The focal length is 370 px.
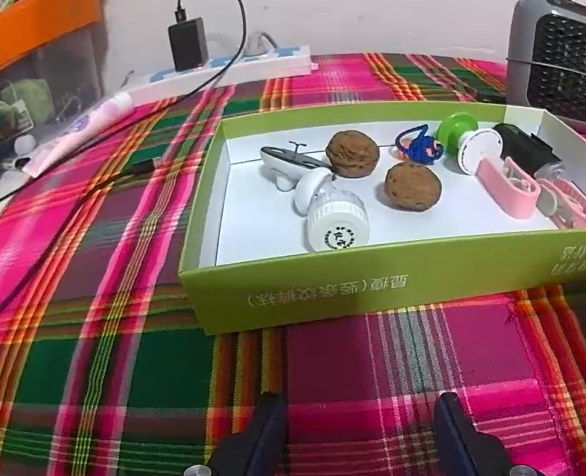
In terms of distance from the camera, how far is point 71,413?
0.128 m

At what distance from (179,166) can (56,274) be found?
11.8cm

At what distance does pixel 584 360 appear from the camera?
0.113 meters

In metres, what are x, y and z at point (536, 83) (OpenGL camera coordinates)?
(0.205, 0.150, -0.263)

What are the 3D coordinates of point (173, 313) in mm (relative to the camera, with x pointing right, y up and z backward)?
(-55, -32, -161)

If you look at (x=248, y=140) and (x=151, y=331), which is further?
(x=248, y=140)

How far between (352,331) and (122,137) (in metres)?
0.323

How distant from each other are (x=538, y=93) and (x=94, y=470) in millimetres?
400

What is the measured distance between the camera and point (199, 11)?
20.20 inches

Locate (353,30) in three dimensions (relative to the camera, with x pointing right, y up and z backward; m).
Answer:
(0.081, 0.339, -0.533)

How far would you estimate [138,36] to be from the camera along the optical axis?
529 millimetres

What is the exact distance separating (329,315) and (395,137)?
15.4 centimetres

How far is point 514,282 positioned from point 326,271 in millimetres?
83

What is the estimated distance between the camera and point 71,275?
19.6cm

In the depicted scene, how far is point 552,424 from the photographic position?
97 mm

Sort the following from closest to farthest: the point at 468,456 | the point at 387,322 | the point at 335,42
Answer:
the point at 468,456
the point at 387,322
the point at 335,42

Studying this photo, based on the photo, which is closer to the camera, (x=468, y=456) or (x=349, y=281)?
(x=468, y=456)

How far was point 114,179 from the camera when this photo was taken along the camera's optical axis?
27.2 cm

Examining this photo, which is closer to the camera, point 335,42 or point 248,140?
point 248,140

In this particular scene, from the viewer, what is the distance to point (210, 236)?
17.7 centimetres

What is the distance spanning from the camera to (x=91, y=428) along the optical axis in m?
0.122

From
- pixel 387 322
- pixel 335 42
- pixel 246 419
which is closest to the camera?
pixel 246 419

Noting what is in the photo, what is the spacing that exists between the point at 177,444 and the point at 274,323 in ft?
0.199
